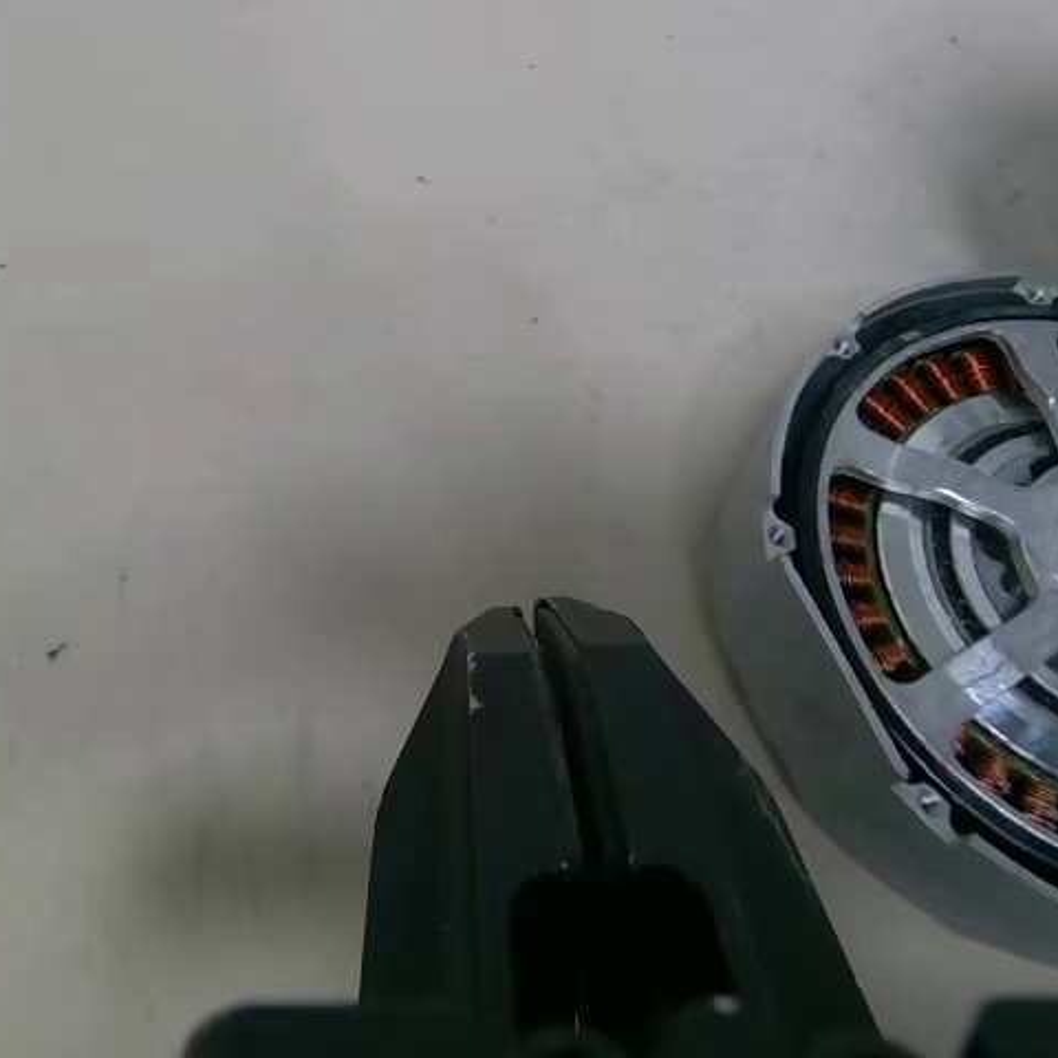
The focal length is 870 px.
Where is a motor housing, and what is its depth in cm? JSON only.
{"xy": [975, 609], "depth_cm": 10.9}
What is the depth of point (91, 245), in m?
0.146
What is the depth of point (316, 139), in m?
0.160
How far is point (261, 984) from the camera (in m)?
0.103
